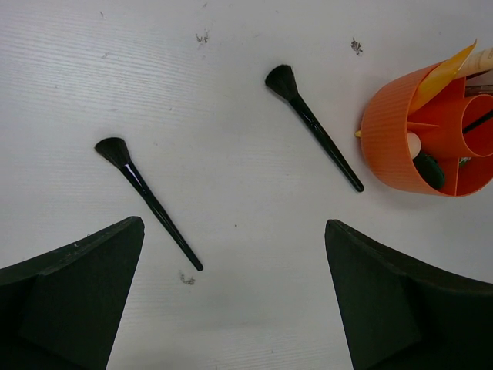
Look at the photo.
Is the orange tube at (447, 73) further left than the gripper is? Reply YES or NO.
NO
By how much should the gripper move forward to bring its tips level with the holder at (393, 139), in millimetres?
Estimated 158 mm.
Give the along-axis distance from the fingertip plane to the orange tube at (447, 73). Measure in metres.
Approximately 0.173 m.
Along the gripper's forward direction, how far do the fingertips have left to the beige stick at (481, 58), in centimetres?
About 18.8 cm.
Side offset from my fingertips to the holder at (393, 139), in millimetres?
160 mm right or so.
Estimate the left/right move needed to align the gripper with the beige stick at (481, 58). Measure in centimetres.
22.5 cm right.
